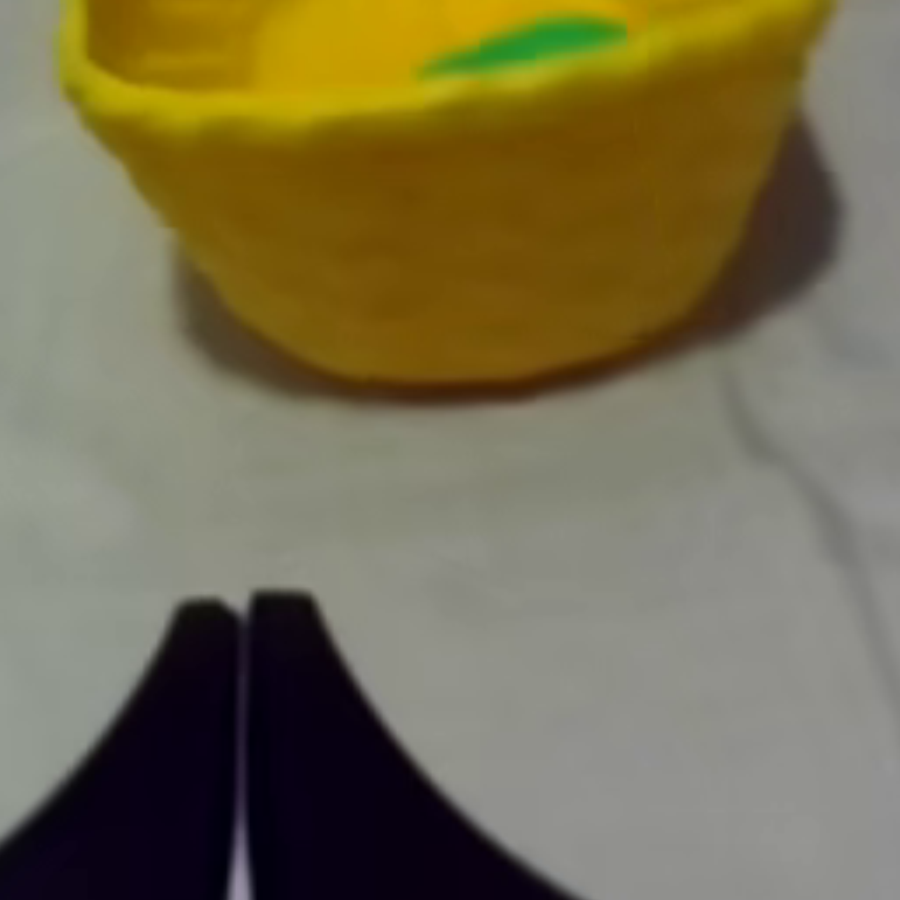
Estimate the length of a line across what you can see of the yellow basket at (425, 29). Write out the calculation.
True size: about 16.5 cm
Edge pixels: (64, 29), (817, 29)
Size in pixels = 817 - 64 = 753 px
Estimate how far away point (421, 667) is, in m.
0.296
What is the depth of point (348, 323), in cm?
32.1
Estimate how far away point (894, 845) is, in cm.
24.4
